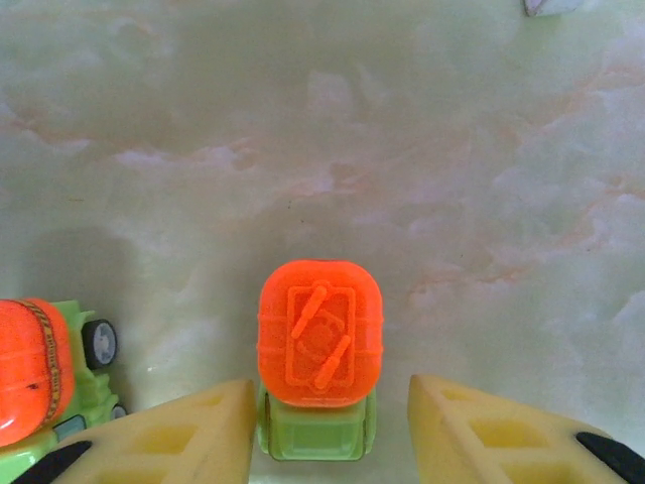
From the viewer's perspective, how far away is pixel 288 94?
0.117m

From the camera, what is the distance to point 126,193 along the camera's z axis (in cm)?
11.4

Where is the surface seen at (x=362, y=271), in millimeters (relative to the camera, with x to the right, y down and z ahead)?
(7, 6, 79)

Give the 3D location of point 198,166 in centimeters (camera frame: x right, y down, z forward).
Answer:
(-3.7, -2.2, 11.5)

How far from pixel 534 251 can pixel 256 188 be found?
83 millimetres

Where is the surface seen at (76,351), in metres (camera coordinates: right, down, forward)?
(-0.060, 0.026, 0.094)

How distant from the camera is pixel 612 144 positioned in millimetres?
116

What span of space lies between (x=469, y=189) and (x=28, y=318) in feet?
0.372

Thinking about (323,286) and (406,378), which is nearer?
(323,286)

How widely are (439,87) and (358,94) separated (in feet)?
0.081

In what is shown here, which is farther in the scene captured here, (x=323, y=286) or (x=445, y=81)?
(x=445, y=81)

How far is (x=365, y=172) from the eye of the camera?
11.5 cm

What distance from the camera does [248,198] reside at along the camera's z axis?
114mm

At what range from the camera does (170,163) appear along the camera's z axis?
0.378 feet

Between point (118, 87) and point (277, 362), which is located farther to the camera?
point (118, 87)

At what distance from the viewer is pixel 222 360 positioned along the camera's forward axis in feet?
0.361

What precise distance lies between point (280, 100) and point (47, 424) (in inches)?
3.92

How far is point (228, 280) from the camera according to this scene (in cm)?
11.2

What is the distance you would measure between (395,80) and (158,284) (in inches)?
3.62

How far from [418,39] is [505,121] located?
36 mm

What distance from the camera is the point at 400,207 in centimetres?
11.4
